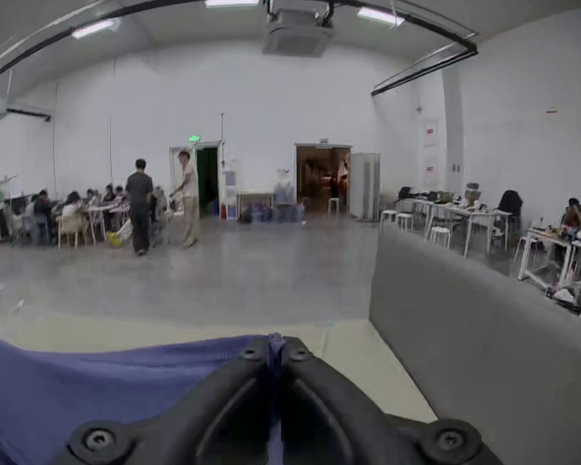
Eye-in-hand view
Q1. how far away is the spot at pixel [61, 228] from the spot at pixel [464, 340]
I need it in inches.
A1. 237.3 inches.

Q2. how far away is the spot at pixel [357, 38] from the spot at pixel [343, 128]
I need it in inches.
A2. 111.8 inches.

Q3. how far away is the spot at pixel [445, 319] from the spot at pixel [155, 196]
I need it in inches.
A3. 180.7 inches.

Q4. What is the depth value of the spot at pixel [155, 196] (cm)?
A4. 404.6 centimeters.

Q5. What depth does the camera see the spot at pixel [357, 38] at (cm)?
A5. 557.8 centimeters.

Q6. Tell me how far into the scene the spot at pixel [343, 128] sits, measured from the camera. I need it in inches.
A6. 262.6 inches.

